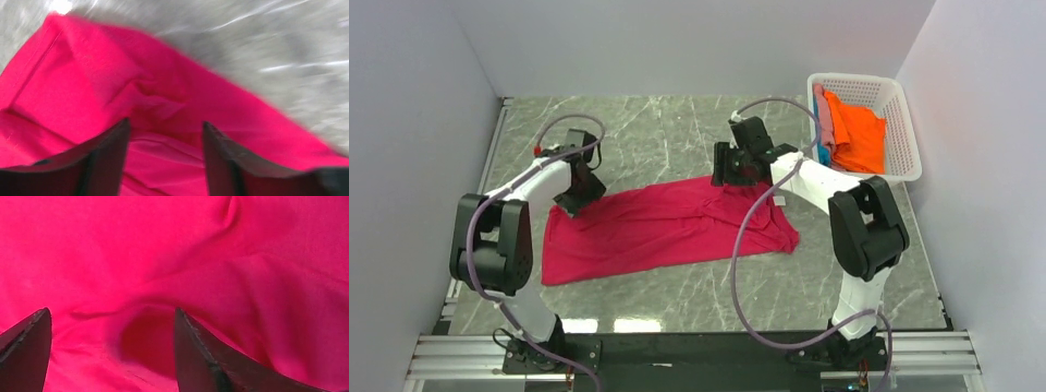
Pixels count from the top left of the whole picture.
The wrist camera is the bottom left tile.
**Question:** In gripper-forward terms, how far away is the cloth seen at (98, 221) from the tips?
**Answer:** 2.6 in ahead.

